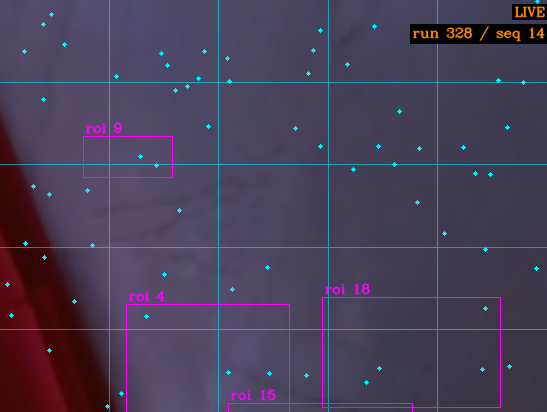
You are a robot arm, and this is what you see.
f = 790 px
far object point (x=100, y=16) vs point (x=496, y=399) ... point (x=100, y=16)
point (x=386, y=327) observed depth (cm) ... 9
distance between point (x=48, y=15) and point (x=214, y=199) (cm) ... 4
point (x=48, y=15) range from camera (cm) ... 12
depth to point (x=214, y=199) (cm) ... 10
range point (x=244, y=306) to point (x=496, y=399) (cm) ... 4
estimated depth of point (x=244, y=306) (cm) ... 11
